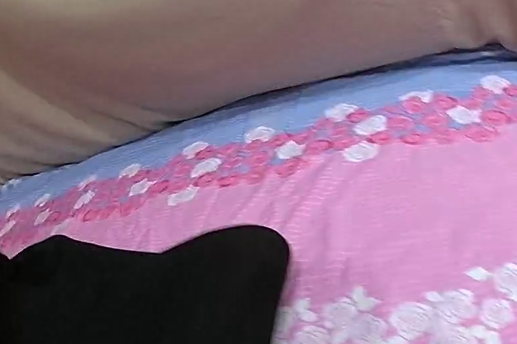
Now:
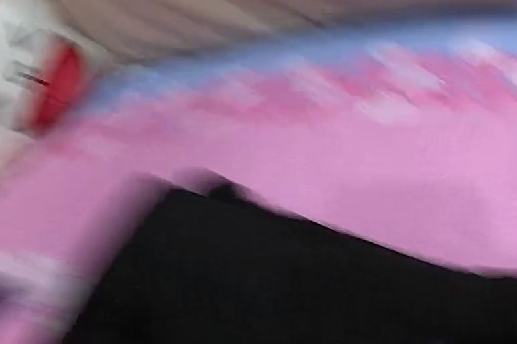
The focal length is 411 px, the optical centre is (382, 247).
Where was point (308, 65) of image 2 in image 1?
[134, 165]
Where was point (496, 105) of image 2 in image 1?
[257, 176]
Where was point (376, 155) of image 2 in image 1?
[165, 231]
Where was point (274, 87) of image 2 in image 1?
[107, 188]
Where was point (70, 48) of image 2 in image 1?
out of view
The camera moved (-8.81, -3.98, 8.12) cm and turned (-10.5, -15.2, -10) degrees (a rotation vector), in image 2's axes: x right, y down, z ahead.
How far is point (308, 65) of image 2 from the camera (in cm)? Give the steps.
Match in image 1: (134, 165)
Lens distortion: too large to triangulate
Depth by eye ≈ 42.5 cm
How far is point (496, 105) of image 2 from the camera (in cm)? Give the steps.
Match in image 1: (257, 176)
Lens distortion: too large to triangulate
Depth by eye ≈ 29.4 cm
